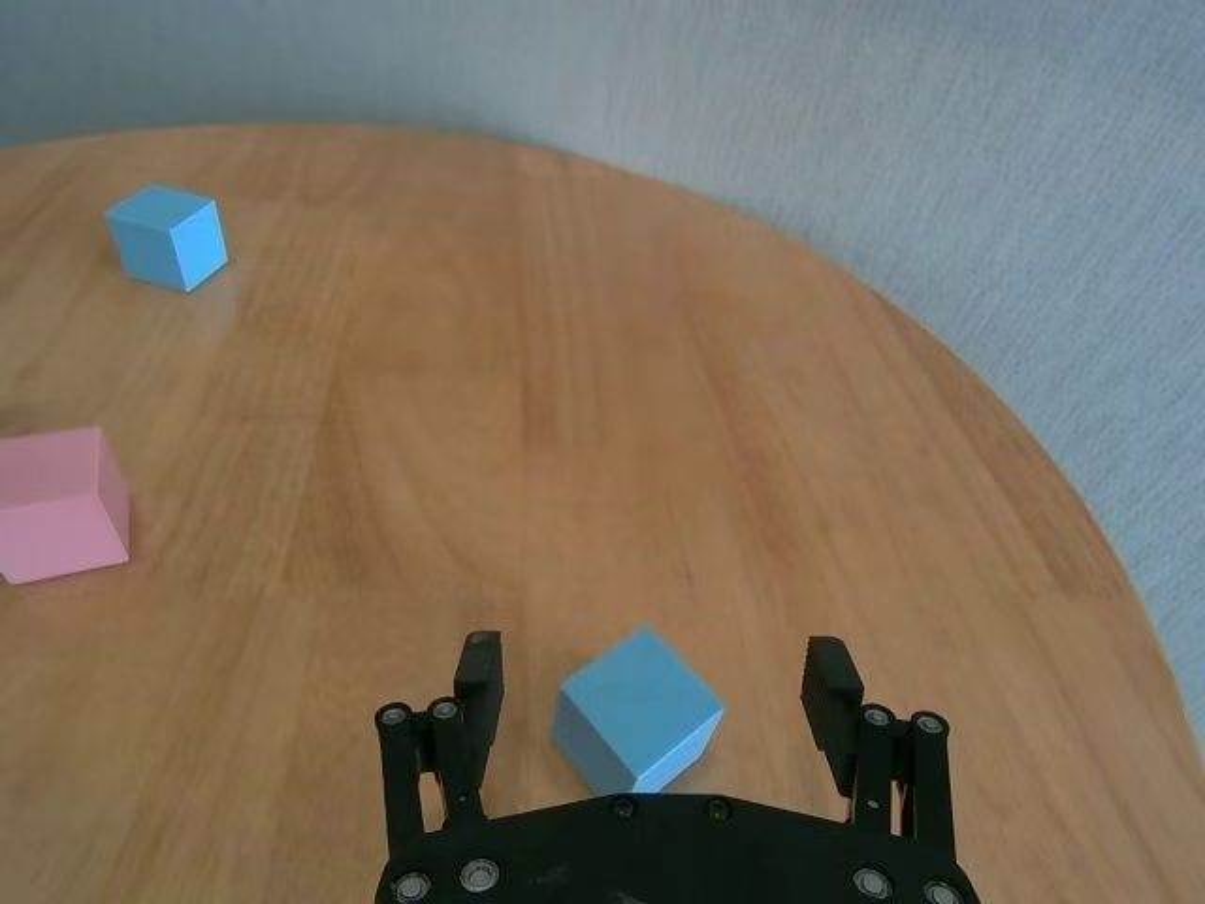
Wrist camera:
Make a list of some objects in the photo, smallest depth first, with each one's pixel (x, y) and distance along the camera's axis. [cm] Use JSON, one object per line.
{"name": "blue cube", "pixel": [635, 718], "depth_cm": 18.1}
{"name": "pink cube", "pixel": [63, 494], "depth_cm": 20.2}
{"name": "blue cube", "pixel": [166, 236], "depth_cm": 30.2}

